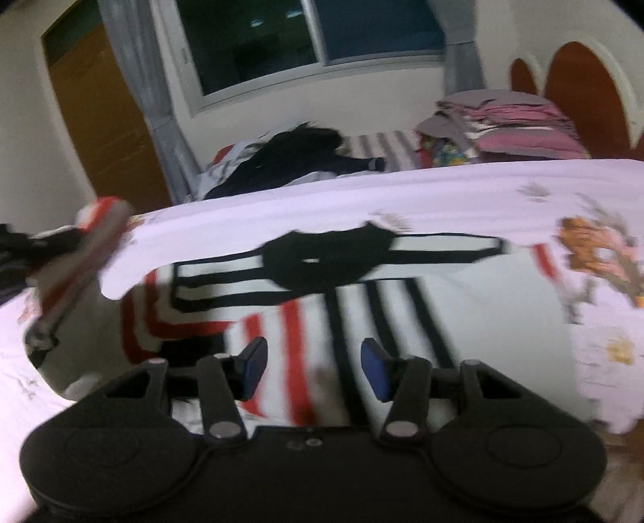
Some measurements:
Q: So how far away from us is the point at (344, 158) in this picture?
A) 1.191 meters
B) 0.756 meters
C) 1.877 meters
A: A
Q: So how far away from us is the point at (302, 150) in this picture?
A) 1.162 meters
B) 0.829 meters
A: A
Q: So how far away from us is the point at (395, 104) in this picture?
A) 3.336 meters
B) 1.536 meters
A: B
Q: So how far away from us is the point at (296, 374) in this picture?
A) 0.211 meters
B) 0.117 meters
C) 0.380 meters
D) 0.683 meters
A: A
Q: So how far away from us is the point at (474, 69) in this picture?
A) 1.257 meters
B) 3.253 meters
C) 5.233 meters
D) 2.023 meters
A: A
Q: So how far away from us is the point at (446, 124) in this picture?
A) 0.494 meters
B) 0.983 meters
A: B
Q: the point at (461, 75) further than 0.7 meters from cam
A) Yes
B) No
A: A
